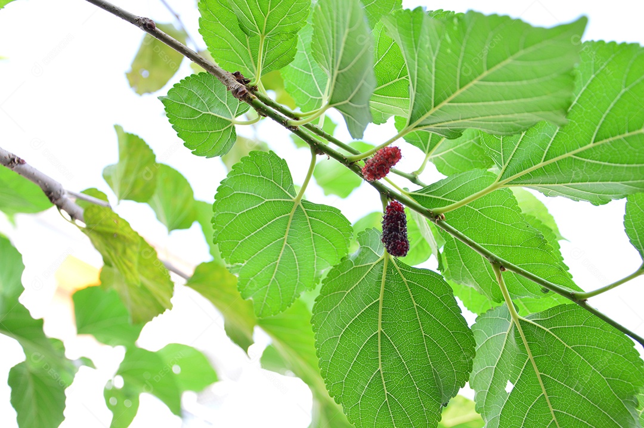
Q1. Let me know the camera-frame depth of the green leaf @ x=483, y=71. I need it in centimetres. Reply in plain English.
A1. As far as I can tell, the green leaf @ x=483, y=71 is 23.9 centimetres from the camera.

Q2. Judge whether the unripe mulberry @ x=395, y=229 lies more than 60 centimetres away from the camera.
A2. no

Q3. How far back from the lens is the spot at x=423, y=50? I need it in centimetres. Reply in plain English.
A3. In this image, the depth of the spot at x=423, y=50 is roughly 25.2 centimetres.

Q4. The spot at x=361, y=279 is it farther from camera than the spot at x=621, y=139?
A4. yes

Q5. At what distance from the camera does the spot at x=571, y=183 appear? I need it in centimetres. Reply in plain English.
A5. Measured from the camera, the spot at x=571, y=183 is 28.4 centimetres away.

